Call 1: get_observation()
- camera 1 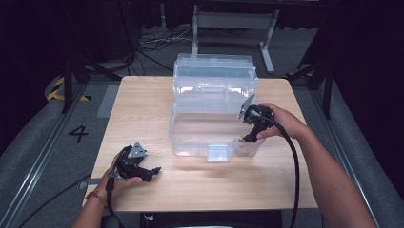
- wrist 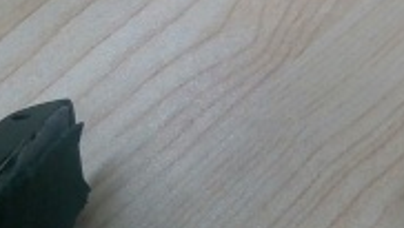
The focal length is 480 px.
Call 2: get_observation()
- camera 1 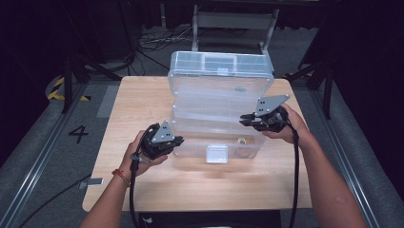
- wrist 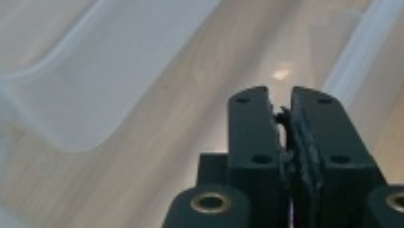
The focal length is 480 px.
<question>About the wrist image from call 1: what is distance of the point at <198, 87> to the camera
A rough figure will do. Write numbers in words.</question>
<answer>one hundred twelve millimetres</answer>
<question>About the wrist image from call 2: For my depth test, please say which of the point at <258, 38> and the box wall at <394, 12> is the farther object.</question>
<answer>the point at <258, 38></answer>
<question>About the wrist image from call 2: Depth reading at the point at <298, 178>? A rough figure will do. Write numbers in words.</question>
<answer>ninety-one millimetres</answer>
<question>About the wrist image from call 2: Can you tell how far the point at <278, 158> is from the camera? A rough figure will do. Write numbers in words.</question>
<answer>eighty-eight millimetres</answer>
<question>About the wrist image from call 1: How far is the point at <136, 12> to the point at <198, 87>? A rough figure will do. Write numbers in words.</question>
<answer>twenty-seven millimetres</answer>
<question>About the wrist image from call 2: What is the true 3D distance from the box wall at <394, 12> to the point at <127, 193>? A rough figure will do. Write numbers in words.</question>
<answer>one hundred fifty-four millimetres</answer>
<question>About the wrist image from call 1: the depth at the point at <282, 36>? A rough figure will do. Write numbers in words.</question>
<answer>one hundred seventeen millimetres</answer>
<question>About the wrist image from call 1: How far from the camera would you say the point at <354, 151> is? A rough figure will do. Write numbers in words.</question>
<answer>one hundred two millimetres</answer>
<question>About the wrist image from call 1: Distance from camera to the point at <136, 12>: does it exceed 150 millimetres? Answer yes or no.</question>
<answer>no</answer>
